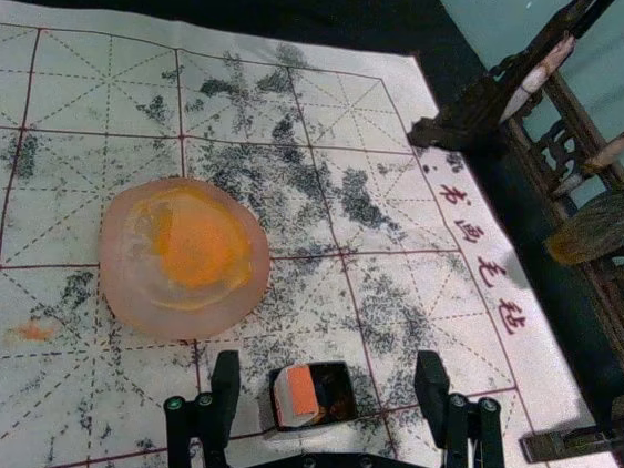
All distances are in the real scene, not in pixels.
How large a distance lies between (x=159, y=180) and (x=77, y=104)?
0.092 meters

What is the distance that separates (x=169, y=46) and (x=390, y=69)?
0.714ft

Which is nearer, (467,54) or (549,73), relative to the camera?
(549,73)

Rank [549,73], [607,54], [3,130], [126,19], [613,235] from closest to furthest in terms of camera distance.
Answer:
1. [613,235]
2. [3,130]
3. [549,73]
4. [126,19]
5. [607,54]

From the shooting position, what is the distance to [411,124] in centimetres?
40.3

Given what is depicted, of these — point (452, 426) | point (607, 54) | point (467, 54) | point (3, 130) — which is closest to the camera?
point (452, 426)

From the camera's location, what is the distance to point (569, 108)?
0.968 ft

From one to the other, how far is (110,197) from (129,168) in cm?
2.7

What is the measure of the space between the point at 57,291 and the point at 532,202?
0.373m

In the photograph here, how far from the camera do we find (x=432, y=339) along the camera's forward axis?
0.282 meters

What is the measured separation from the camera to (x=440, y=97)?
0.444 metres

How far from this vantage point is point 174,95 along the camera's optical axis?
0.329 m

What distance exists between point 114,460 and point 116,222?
4.84 inches

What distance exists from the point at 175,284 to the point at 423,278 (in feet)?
0.549

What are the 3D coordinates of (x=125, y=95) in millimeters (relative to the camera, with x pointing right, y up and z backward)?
(-136, 101, -315)

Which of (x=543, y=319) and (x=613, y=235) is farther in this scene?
(x=543, y=319)

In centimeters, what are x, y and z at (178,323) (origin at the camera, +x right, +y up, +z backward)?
(-6.9, -4.7, -22.8)

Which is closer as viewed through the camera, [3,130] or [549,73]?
[3,130]

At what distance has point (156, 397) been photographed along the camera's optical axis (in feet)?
0.707

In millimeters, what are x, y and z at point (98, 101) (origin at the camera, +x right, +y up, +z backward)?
(-152, 94, -304)

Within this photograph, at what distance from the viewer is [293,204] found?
310 mm

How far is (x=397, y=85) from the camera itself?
0.431 meters

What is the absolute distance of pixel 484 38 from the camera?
1.682 ft
